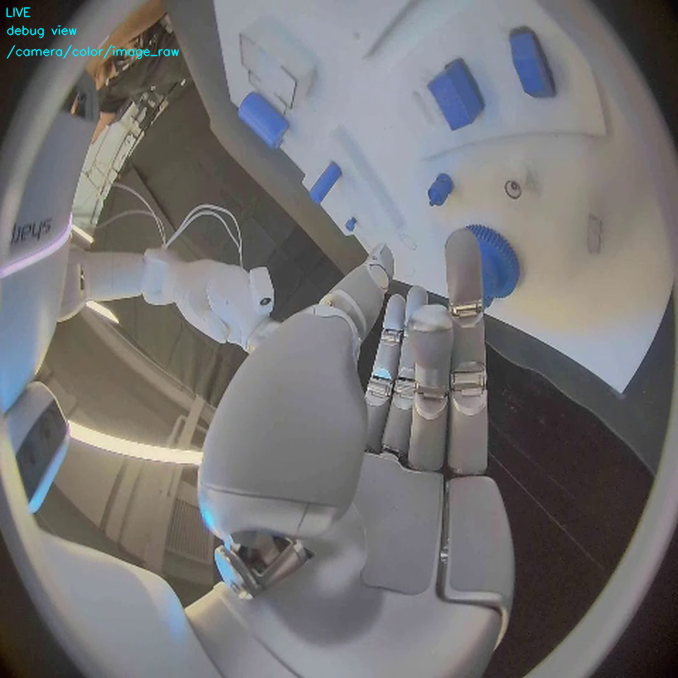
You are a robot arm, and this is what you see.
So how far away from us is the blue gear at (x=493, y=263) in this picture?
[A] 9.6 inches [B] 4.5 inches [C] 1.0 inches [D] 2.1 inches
[B]
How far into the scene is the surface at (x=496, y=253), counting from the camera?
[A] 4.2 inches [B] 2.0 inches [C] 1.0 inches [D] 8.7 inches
[A]
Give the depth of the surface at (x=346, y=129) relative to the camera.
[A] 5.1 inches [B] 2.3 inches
[A]
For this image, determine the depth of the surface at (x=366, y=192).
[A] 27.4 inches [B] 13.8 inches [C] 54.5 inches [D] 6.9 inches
[D]
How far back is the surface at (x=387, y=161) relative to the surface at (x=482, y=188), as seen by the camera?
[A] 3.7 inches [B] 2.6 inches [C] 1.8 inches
[C]
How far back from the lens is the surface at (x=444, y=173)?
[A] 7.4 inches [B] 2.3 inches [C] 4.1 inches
[C]
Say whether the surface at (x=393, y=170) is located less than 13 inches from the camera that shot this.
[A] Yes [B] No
[A]
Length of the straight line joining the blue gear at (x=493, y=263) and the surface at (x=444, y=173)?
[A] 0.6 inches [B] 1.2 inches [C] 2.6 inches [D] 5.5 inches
[C]
